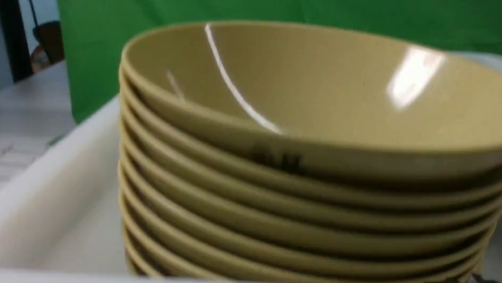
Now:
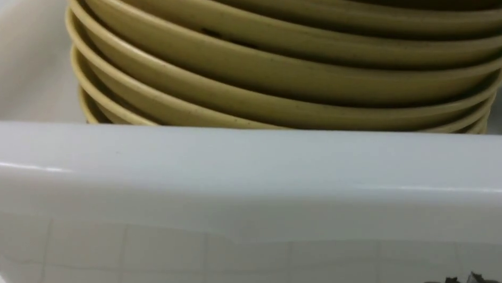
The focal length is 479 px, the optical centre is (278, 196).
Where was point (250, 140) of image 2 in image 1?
out of view
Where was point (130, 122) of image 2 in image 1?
[165, 253]
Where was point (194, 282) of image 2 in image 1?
out of view
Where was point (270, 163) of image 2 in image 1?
out of view
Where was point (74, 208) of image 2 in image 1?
out of view
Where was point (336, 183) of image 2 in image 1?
out of view
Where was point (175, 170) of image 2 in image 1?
out of view
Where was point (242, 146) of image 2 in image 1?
out of view
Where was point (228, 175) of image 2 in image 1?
out of view
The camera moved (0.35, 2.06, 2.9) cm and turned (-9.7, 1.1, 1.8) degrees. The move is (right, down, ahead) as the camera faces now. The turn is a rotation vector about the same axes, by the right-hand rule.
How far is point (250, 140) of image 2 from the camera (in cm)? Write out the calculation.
Match in image 1: out of view, so can't triangulate
Depth by eye ≈ 14.2 cm
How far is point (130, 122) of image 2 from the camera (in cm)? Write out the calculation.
Match in image 1: (165, 253)
Lens distortion: small
Without the rotation = (165, 253) rotated by (9.7, -1.1, -1.8) degrees = (157, 175)
Parallax in y = 175 − 122 = 53 px
Pixels from centre = 175 − 196 = -21 px
Depth = (focal length × move down − pixels from centre × move ahead) / parallax = (479 × 2.06 − (-21) × 2.9) / 53 = (986.74 − (-60.9)) / 53 = 1047.64 / 53 = 19.8 cm
